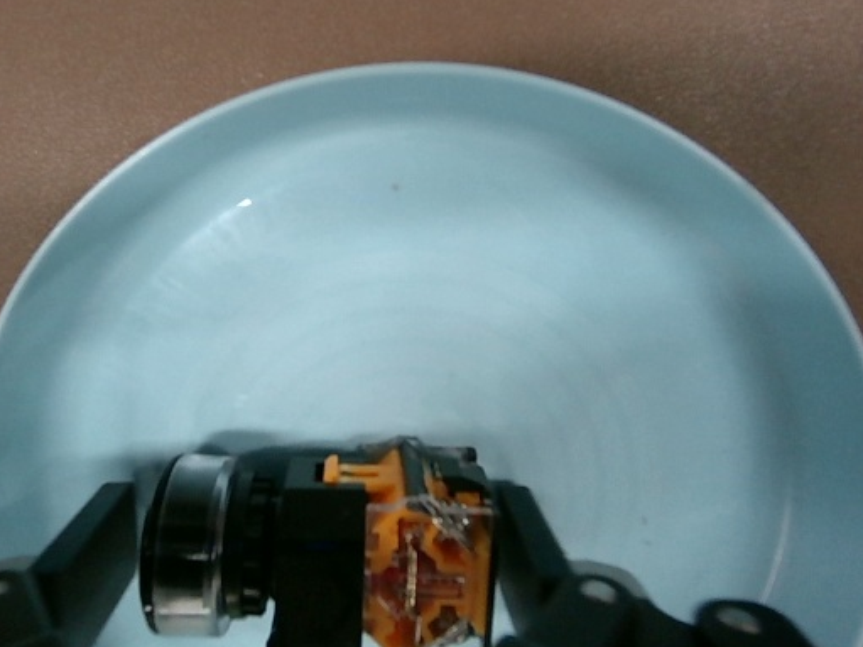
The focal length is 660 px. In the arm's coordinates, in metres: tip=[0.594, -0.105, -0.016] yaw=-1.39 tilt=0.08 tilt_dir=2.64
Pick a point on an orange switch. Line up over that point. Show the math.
Orange switch: pixel (384, 575)
Going straight down, the gripper lands at: (315, 524)
Gap right in the image ≈ 0.017 m
Gap up in the image ≈ 0.012 m (as if seen from straight overhead; perspective puts the point's pixel below the landing spot)
Image right, in the arm's axes = (cos(yaw), sin(yaw)) = (cos(-1.39), sin(-1.39)) = (0.180, -0.984)
Image up, in the arm's axes = (-sin(yaw), cos(yaw)) = (0.984, 0.180)
Move = gap right × image right + gap up × image up = 0.017 × (0.180, -0.984) + 0.012 × (0.984, 0.180) = (0.015, -0.015) m
Target = tip + move = (0.594, -0.105) + (0.015, -0.015) = (0.609, -0.120) m
Distance to move = √(0.015² + (-0.015)²) = 0.021 m
Lined up before moving (within 0.02 m)? 0.021 ≥ 0.02, so no
